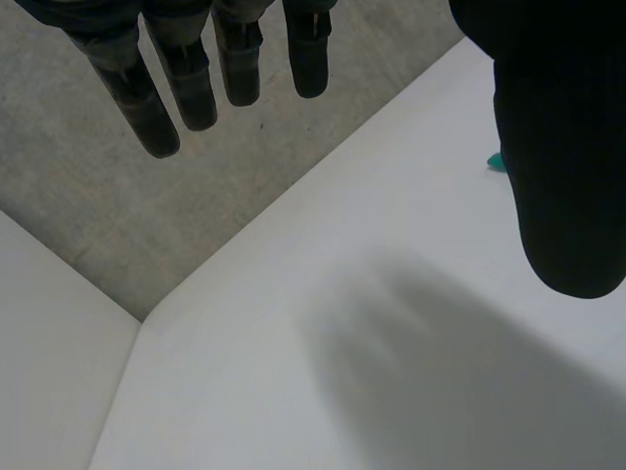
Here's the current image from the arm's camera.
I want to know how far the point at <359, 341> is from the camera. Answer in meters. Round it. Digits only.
0.28
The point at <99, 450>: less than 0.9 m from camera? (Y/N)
Y
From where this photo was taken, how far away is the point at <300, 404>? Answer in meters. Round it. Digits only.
0.26
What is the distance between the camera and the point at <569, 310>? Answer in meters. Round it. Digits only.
0.19
